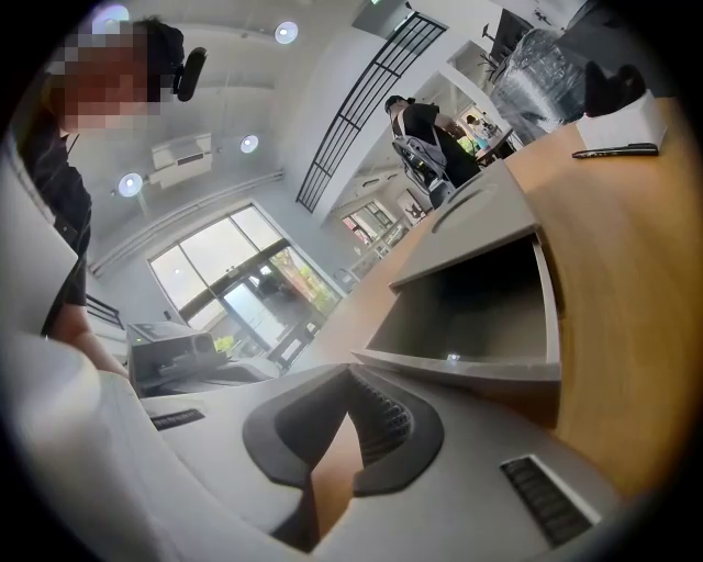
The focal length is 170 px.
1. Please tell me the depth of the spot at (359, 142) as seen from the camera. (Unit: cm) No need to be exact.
362
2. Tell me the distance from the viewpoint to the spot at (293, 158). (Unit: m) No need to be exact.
4.87
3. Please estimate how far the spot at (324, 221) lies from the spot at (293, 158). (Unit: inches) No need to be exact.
100
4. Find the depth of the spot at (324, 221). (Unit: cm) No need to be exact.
602
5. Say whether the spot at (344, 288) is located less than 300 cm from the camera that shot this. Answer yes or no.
No.
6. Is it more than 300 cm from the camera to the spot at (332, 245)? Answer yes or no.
Yes.
